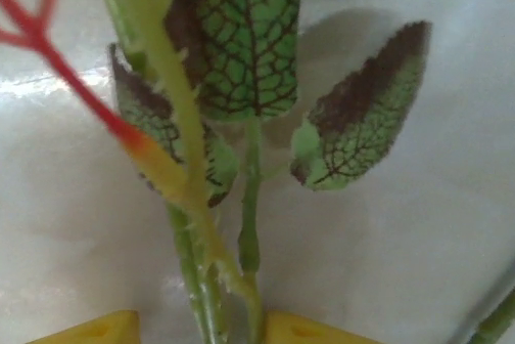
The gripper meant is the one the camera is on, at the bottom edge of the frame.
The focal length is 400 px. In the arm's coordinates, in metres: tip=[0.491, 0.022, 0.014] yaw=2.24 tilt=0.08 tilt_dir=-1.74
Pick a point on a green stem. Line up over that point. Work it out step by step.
Green stem: at (201, 284)
Going straight down, the gripper lands at: (201, 330)
Offset right in the image ≈ 0.000 m
Offset up in the image ≈ 0.016 m
Image right, in the arm's axes = (cos(yaw), sin(yaw)) = (cos(2.24), sin(2.24)) = (-0.620, 0.784)
Image up, in the arm's axes = (-sin(yaw), cos(yaw)) = (-0.784, -0.620)
Move = offset right × image right + offset up × image up = 0.000 × (-0.620, 0.784) + 0.016 × (-0.784, -0.620) = (-0.013, -0.010) m
New position = tip + move = (0.491, 0.022) + (-0.013, -0.010) = (0.478, 0.012) m
Distance to move = √((-0.013)² + (-0.010)²) = 0.016 m
Lined up before moving (within 0.02 m)? 0.016 < 0.02, so yes
